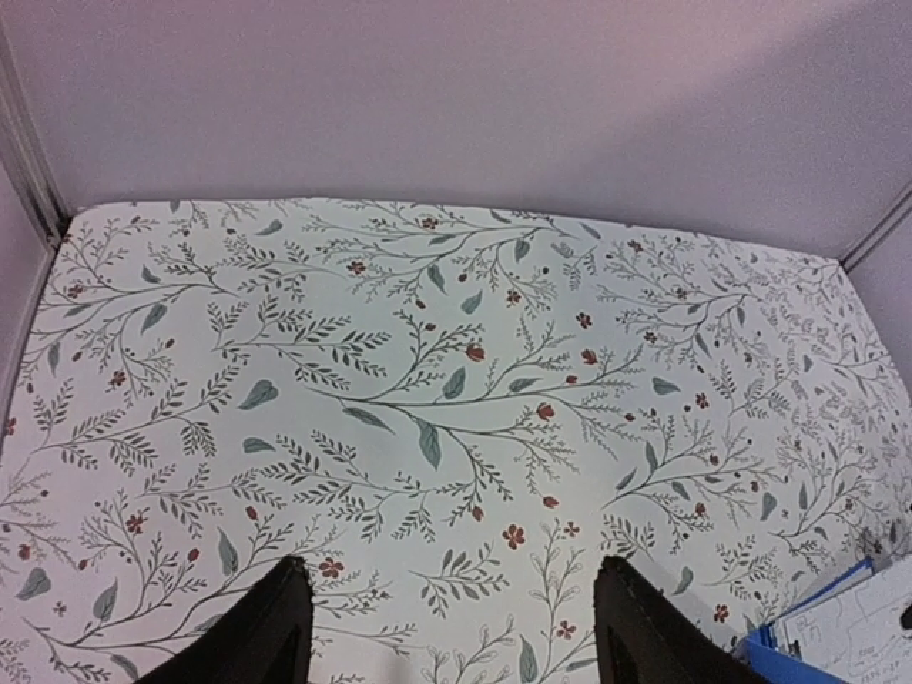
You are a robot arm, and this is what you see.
What's the distance between the gripper's fingertips and the sheet at (x=451, y=405)?
Answer:
Approximately 274 mm.
